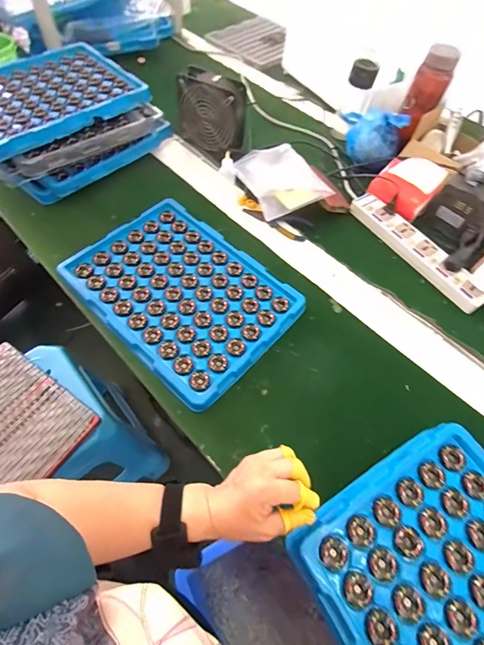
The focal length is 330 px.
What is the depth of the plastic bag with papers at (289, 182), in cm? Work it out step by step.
Edge pixels: (254, 150), (294, 211)
Physical size ≈ 15.4 cm
Size in pixels = sqrt((294 - 254)^2 + (211 - 150)^2) = 73 px
Distance = focal length * physical size / size in pixels = 330 * 15.4 / 73 = 69.6 cm
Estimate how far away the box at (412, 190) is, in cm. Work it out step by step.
Edge pixels: (431, 161), (396, 212)
Physical size ≈ 13.1 cm
Size in pixels = sqrt((431 - 396)^2 + (212 - 161)^2) = 62 px
Distance = focal length * physical size / size in pixels = 330 * 13.1 / 62 = 69.7 cm
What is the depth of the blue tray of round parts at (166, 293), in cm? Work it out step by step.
Edge pixels: (118, 227), (255, 363)
Physical size ≈ 35.2 cm
Size in pixels = sqrt((255 - 118)^2 + (363 - 227)^2) = 193 px
Distance = focal length * physical size / size in pixels = 330 * 35.2 / 193 = 60.2 cm
